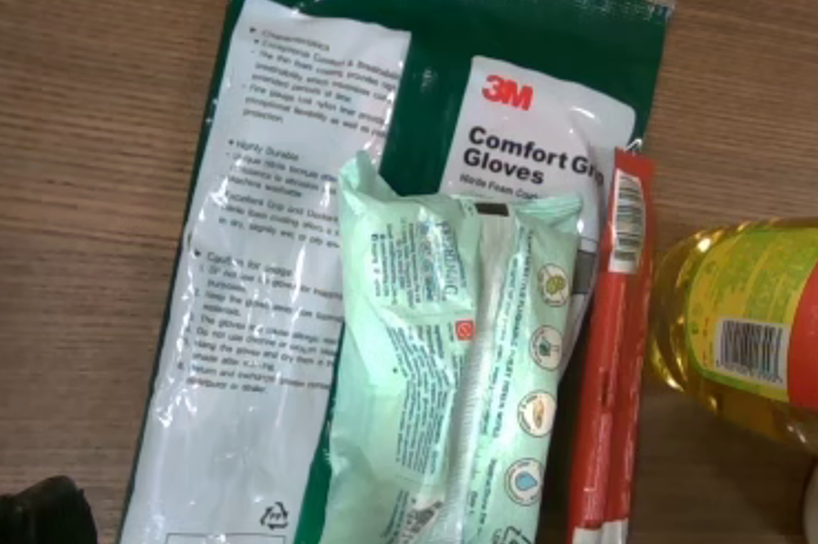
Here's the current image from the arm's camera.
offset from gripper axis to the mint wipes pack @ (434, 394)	Left by 0.9 cm and down by 4.5 cm.
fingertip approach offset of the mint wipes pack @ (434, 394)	8.8 cm.
